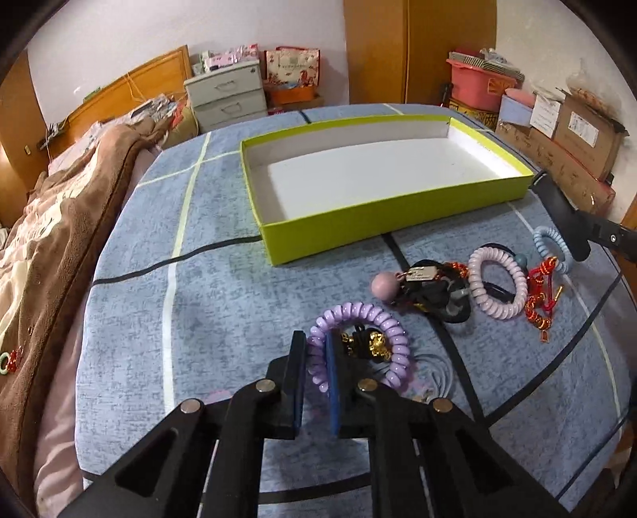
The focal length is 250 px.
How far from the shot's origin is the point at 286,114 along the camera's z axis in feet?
1.108

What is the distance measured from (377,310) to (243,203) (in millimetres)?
146

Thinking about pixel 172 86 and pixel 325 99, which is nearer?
pixel 172 86

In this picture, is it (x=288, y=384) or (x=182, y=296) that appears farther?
(x=182, y=296)

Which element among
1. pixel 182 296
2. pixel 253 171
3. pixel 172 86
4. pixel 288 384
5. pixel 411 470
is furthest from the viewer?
pixel 172 86

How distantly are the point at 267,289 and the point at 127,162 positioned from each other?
669 mm

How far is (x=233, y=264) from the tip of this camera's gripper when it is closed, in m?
0.074

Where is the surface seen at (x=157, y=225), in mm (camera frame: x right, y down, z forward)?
(-150, -46, 196)

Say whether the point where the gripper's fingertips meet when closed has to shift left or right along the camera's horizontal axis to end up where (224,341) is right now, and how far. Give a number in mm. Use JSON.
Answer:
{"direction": "left", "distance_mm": 51}

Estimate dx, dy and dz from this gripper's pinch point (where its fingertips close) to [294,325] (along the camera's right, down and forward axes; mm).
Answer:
(-11, -7, 2)

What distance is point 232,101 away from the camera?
38.82 inches

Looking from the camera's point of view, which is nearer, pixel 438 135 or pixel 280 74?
pixel 438 135

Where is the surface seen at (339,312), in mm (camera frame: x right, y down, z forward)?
(13, 20, 126)

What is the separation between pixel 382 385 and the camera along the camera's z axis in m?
0.077

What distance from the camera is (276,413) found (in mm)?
69

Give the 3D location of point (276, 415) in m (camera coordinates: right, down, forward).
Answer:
(-0.012, 0.045, 0.068)

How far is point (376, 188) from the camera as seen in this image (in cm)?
19.6

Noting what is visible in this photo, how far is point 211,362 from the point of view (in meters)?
0.121

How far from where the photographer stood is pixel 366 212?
140 millimetres

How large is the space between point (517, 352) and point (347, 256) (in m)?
0.128

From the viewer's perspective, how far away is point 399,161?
0.223 m

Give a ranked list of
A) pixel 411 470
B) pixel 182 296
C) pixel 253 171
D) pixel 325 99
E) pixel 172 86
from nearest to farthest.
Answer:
pixel 411 470, pixel 182 296, pixel 253 171, pixel 172 86, pixel 325 99

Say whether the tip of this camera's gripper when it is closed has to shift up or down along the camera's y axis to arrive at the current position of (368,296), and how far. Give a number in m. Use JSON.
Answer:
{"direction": "up", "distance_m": 0.022}

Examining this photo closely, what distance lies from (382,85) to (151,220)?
4.265 feet

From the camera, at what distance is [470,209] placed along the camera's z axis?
0.173m

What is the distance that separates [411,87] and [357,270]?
1124 mm

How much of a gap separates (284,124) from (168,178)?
0.180 metres
